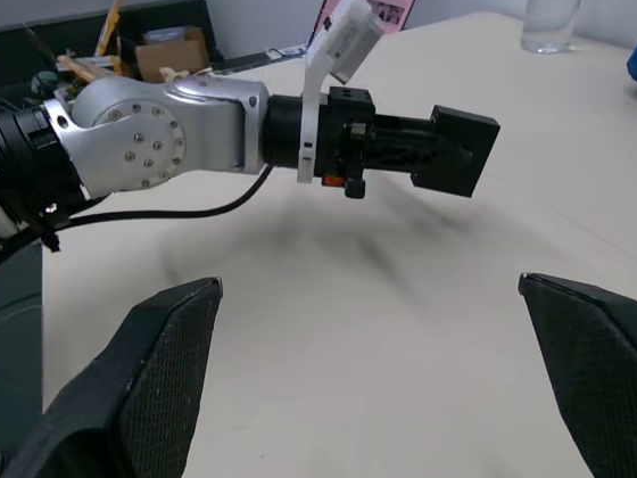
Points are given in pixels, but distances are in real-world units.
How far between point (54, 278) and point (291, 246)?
0.186 m

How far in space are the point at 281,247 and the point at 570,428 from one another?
279 millimetres

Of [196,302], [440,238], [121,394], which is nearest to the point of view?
[121,394]

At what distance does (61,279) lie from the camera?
1.134 feet

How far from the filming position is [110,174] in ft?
0.871

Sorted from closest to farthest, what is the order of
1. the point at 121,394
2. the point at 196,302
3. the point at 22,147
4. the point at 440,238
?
the point at 121,394 < the point at 196,302 < the point at 22,147 < the point at 440,238

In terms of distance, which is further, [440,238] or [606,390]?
[440,238]

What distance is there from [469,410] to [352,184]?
5.99 inches

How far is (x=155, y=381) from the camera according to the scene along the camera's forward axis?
0.066 metres

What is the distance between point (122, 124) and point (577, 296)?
0.812ft

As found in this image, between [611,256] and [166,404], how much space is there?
1.097 ft

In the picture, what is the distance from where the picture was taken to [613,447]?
69 millimetres

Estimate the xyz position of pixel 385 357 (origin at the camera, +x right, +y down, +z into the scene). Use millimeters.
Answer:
(40, 71, 265)

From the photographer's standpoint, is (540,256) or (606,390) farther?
(540,256)

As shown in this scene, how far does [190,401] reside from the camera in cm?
8.0

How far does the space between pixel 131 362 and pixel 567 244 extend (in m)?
0.333

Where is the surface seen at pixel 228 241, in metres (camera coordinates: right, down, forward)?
(-0.072, 0.002, 0.360)

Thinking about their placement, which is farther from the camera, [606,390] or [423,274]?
[423,274]

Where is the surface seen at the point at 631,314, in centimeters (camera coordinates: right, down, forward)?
(5.2, 1.3, 7.2)

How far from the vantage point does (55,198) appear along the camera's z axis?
0.261 meters

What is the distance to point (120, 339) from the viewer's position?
69mm

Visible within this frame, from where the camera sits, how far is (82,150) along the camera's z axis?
0.831 ft

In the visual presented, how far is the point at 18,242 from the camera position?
264 mm
